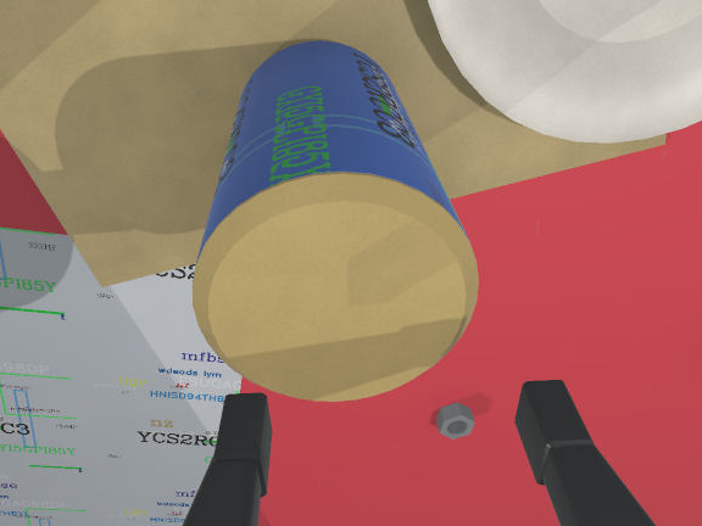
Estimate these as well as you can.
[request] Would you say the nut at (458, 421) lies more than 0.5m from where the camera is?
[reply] Nope.
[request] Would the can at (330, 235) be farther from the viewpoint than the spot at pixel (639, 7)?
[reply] Nope.
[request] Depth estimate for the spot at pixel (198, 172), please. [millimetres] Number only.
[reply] 231
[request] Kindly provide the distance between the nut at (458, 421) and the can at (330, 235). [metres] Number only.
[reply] 0.261
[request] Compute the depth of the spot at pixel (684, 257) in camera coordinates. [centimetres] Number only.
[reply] 28.3
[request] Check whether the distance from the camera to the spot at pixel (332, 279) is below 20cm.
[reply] Yep.
